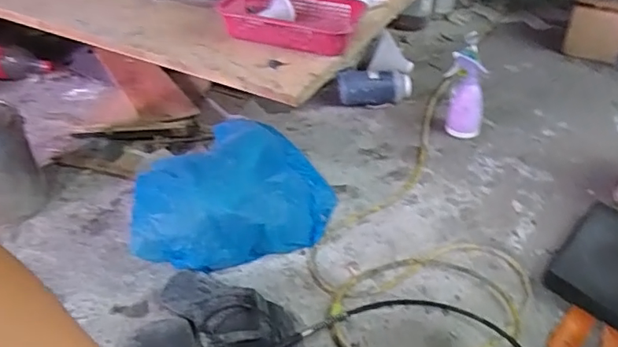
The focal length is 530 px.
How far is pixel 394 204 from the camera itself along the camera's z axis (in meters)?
1.112

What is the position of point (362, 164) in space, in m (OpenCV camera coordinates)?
(0.128, -0.022, 1.230)

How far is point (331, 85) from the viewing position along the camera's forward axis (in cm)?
156.0

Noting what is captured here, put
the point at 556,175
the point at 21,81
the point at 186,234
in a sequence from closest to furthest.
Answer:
the point at 186,234 → the point at 556,175 → the point at 21,81

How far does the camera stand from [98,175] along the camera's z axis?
118.2 cm

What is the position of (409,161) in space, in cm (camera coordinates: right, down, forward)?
(24.0, -2.8, 123.0)

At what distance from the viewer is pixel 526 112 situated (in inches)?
55.13

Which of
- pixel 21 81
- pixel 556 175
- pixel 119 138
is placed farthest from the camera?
pixel 21 81

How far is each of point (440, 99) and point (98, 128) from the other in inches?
34.62

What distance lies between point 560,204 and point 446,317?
1.311 ft

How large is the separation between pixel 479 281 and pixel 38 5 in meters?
0.922

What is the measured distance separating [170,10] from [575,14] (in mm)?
1295

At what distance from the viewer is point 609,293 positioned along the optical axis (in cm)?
86.6

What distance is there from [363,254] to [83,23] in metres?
0.632

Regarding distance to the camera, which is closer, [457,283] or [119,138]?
[457,283]

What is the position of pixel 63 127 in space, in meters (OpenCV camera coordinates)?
(-0.590, -0.112, 1.333)

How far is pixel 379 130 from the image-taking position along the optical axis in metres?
1.356

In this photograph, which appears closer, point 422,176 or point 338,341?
point 338,341

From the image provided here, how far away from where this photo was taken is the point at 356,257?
999 millimetres

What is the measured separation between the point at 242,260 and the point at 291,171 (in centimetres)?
22.1

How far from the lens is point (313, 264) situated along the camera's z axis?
98.3 cm

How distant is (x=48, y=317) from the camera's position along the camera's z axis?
232 millimetres
